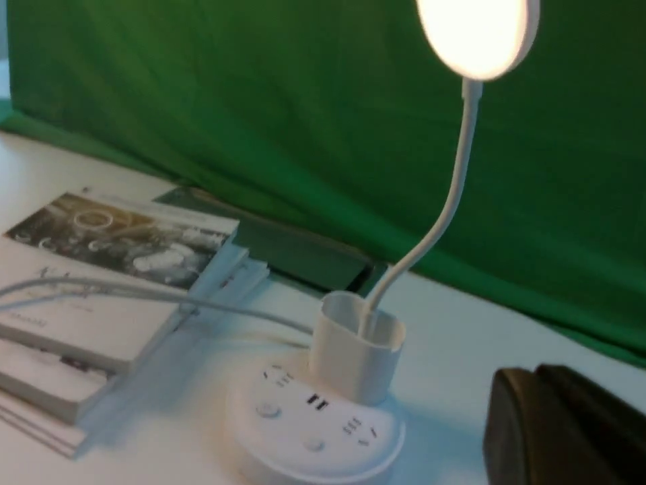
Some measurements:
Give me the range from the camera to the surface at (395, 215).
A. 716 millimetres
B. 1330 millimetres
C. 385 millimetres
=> A
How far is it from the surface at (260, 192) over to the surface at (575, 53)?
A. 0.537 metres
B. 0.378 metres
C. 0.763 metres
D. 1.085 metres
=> B
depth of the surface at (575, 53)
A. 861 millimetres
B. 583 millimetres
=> B
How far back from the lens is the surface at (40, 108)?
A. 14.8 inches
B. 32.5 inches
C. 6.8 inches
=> B
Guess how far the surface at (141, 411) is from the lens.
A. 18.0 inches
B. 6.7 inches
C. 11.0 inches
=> A
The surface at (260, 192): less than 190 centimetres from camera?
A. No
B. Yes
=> B
